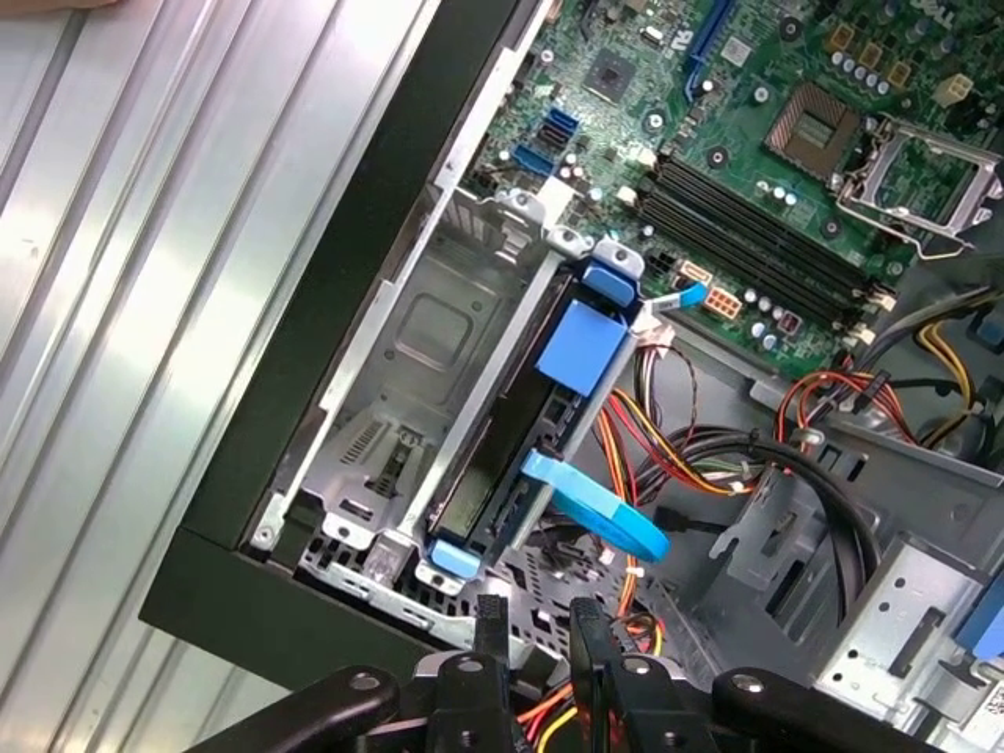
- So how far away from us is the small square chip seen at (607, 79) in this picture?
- Estimated at 32.1 centimeters.
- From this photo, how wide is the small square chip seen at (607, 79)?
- I'd say 2.1 centimeters.
